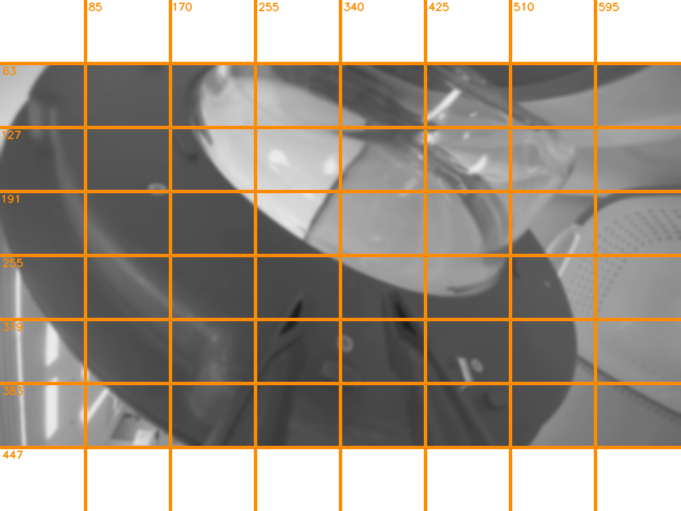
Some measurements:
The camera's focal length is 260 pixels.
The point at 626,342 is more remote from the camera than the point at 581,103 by 5 inches.
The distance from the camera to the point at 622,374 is 12 inches.
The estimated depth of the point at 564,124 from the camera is 11 inches.
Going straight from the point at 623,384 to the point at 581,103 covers 12 inches.
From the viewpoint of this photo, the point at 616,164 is 11 inches away.
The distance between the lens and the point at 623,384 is 11 inches.
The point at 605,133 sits 10 inches from the camera.
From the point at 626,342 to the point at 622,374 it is 4 inches.
